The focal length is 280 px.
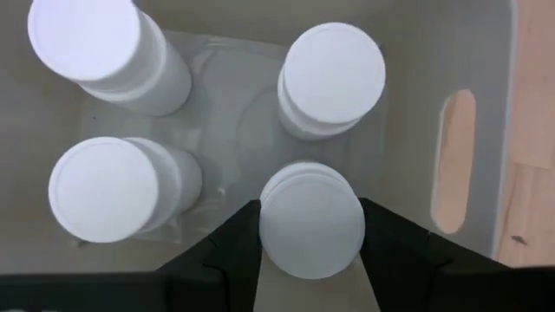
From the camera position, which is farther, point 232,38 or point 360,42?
point 232,38

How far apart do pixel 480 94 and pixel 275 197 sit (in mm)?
83

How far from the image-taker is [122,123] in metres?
0.164

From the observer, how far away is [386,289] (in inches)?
3.12

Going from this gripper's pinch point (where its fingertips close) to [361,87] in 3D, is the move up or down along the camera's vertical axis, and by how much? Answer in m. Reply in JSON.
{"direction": "up", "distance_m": 0.044}

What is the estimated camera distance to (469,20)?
0.105 metres

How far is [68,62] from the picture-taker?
0.300 ft

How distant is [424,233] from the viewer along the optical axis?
73mm

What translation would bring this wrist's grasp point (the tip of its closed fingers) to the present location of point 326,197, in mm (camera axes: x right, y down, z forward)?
(5, -7, -20)

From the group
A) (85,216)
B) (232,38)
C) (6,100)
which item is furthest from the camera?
(232,38)

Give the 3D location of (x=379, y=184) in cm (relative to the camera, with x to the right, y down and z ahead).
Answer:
(6.0, 1.5, 17.0)

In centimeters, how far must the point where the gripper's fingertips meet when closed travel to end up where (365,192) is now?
7.4

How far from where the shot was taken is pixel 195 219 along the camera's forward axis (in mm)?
167

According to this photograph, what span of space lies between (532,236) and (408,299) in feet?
0.558

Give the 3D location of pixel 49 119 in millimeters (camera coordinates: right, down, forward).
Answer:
(-117, -20, 141)

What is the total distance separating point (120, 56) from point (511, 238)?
23.3 centimetres

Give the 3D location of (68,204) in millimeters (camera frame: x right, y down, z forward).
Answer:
(-70, 15, 92)

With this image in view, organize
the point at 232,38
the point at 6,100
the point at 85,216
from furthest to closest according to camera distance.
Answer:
the point at 232,38 → the point at 6,100 → the point at 85,216

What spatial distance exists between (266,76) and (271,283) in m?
0.123

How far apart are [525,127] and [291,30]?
160mm

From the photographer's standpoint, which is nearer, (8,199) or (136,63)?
(136,63)

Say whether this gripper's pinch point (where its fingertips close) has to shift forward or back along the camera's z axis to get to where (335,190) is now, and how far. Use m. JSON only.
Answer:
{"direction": "back", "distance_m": 0.020}

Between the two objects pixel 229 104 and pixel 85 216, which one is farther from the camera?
pixel 229 104

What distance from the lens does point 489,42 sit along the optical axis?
0.097 m

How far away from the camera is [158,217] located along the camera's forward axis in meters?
0.100

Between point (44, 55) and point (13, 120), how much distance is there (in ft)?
0.182

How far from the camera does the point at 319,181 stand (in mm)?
89
